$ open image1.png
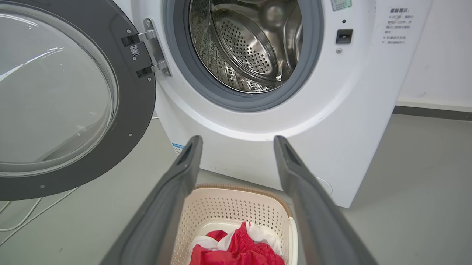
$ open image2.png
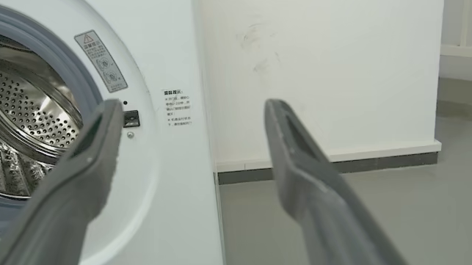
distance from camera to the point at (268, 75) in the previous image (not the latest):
778 millimeters
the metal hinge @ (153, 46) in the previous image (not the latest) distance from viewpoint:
445 millimeters
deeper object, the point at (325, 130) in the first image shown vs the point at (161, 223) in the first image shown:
The point at (325, 130) in the first image shown
